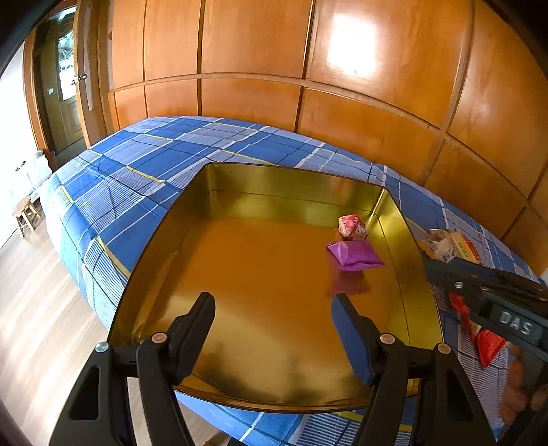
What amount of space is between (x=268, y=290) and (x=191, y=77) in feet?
2.50

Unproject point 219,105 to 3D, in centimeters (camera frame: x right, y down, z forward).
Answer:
(-17.9, -45.1, 59.1)

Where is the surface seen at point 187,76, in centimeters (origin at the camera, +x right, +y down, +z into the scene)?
(-30.3, -58.5, 54.4)

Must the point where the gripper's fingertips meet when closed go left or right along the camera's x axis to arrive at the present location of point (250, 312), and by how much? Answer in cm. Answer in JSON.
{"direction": "left", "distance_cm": 2.0}

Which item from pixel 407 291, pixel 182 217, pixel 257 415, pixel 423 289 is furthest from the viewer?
pixel 182 217

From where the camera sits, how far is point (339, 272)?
9.12 inches

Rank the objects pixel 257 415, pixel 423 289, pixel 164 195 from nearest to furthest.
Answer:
pixel 257 415 → pixel 423 289 → pixel 164 195

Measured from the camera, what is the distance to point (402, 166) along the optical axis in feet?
1.50

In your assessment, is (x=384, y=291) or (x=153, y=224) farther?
(x=153, y=224)

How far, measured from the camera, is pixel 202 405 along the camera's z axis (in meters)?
0.14

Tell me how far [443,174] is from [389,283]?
42.7 centimetres

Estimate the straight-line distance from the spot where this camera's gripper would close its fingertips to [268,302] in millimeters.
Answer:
78

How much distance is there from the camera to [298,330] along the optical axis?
184 millimetres

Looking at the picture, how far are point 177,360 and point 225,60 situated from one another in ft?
2.39

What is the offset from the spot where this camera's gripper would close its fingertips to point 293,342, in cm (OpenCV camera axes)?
(2.0, 6.0, 4.5)

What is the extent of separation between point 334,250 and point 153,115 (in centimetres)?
98.3

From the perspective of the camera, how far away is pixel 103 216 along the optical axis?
0.847 ft

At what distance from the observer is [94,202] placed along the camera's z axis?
0.923 ft

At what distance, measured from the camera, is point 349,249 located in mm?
216

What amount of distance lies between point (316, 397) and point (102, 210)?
39.5 cm

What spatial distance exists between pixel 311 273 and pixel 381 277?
89mm

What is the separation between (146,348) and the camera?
0.06m

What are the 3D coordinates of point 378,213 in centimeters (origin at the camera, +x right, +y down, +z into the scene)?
(16.5, -4.0, 29.4)

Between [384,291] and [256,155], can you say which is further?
[256,155]

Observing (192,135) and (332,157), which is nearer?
(332,157)

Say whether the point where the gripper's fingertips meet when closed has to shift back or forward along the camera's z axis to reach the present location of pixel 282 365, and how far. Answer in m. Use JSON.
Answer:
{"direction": "forward", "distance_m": 0.029}

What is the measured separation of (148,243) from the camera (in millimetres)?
175
